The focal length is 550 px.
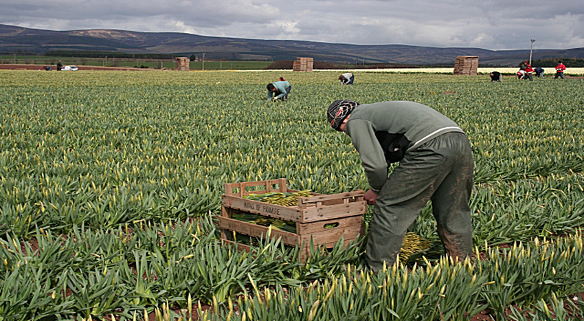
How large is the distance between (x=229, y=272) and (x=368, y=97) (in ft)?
58.6

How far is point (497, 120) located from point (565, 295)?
1052 centimetres

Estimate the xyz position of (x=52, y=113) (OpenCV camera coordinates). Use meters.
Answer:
(-5.94, -1.18, 13.73)

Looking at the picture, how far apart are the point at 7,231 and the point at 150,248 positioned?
1.31 metres

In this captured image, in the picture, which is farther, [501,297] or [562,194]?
[562,194]

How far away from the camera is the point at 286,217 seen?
395cm

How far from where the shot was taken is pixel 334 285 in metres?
3.09

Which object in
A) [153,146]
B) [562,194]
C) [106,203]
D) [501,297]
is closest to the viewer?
[501,297]

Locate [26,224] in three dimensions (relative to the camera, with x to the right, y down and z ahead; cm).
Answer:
(-224, 54, 466)

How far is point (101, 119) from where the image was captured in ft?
41.9

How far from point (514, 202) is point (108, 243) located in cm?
402

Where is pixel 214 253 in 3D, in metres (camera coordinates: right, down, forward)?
(-0.58, 0.69, 4.14)

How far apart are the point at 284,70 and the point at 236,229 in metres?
60.0

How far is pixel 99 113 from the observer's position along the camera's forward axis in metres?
13.9

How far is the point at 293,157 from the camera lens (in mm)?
7645

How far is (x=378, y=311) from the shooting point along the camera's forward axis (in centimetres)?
294

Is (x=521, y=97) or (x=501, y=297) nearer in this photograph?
(x=501, y=297)

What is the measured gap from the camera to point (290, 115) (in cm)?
1413

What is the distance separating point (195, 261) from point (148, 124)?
883cm

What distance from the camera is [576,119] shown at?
44.5 feet

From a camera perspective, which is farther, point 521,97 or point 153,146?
point 521,97

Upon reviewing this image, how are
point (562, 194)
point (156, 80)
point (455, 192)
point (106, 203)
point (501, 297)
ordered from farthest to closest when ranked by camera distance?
point (156, 80) → point (562, 194) → point (106, 203) → point (455, 192) → point (501, 297)

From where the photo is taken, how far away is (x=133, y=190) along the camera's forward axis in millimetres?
5820
